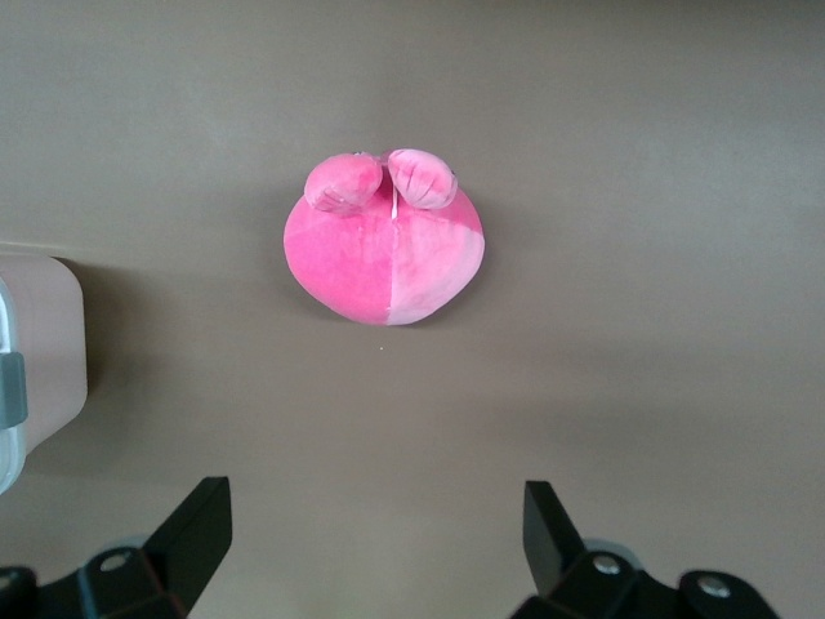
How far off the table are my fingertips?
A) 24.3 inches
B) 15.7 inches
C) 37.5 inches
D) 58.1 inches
B)

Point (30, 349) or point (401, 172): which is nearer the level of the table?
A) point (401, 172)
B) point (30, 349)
B)

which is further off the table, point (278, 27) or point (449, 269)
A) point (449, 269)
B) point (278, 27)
A)

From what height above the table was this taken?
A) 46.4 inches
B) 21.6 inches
B)

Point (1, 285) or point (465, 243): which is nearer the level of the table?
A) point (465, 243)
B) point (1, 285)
A)

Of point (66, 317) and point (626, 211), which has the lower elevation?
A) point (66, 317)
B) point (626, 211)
B)

